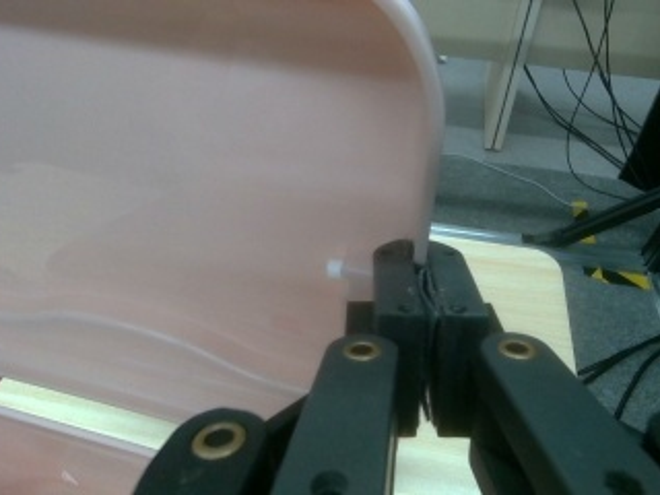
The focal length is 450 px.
lens-to-spot at pixel (322, 97) distance: 15 cm
the spot at pixel (341, 254) range from camera: 17 cm
the spot at pixel (378, 89) depth: 13 cm
